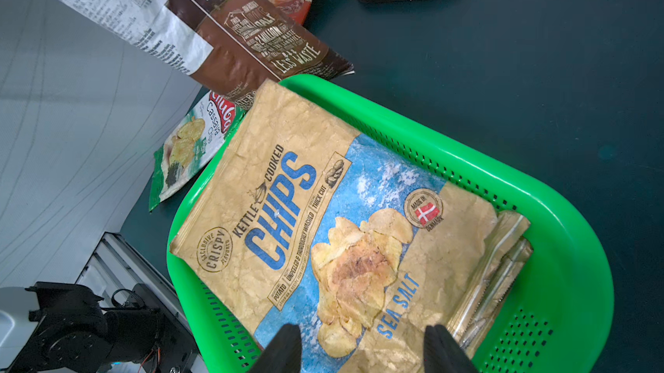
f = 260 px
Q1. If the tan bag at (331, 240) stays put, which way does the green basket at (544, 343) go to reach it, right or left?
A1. left

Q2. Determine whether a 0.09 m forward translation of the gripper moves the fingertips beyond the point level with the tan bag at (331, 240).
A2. no

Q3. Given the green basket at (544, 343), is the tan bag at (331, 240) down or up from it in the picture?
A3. up

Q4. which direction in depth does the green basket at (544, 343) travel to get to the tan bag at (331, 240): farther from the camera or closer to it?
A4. farther

